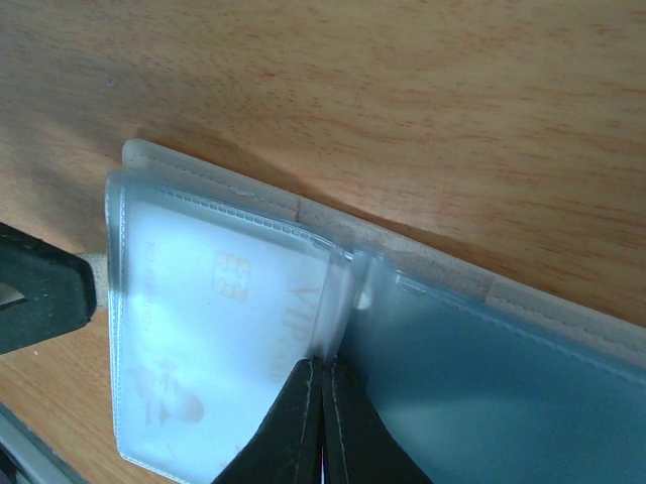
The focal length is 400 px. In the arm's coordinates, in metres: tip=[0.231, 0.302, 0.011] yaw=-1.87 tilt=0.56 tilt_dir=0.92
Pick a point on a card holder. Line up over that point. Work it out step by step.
Card holder: pixel (492, 395)
Going straight down, the gripper lands at: (332, 369)
Error right in the picture: about 0.038 m
Error up in the picture: about 0.010 m (measured parallel to the ground, though from here the point appears below the landing spot)
Picture right, in the arm's axes = (cos(yaw), sin(yaw)) = (cos(-1.87), sin(-1.87)) = (-0.295, -0.956)
Picture up, in the arm's axes = (-sin(yaw), cos(yaw)) = (0.956, -0.295)
Move = error right * picture right + error up * picture up = 0.038 * (-0.295, -0.956) + 0.010 * (0.956, -0.295) = (-0.002, -0.039) m
Goal = tip + move = (0.231, 0.302) + (-0.002, -0.039) = (0.229, 0.263) m
Distance to move = sqrt((-0.002)^2 + (-0.039)^2) = 0.039 m
Lined up to begin with (within 0.02 m)? 0.039 >= 0.02, so no
